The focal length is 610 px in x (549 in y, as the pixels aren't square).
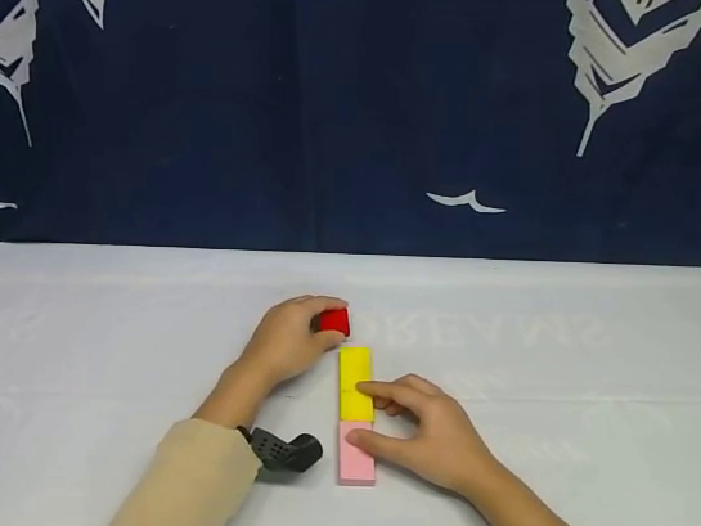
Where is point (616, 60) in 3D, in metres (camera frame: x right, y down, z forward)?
(0.224, -0.191, 0.541)

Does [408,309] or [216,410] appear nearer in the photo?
[216,410]

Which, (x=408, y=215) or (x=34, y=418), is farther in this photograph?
(x=408, y=215)

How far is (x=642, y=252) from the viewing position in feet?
2.457

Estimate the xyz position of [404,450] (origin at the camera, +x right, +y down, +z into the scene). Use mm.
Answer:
(43, 168, 501)

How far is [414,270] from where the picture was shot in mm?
714

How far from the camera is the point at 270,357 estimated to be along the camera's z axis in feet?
1.740

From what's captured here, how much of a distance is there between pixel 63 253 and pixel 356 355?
387mm

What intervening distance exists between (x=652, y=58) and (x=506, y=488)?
41.2 cm

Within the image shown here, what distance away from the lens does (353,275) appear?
0.701 metres

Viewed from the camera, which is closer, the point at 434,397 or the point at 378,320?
the point at 434,397

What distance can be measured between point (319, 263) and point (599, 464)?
35.5cm

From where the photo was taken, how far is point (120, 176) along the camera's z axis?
2.102 ft

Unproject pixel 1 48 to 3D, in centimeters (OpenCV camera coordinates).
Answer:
(-32.4, -22.1, 54.2)

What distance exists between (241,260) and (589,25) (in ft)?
1.420

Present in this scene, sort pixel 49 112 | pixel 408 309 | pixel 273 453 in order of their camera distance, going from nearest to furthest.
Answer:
pixel 273 453 → pixel 49 112 → pixel 408 309

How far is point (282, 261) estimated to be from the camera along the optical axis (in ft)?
2.344

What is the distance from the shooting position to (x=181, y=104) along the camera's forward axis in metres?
0.570

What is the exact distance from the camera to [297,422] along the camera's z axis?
55.0 cm

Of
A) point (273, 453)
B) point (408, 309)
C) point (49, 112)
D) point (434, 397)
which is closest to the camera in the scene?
point (273, 453)

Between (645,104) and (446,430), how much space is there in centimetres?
37.3

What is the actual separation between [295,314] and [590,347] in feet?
1.023

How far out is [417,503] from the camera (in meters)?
0.506
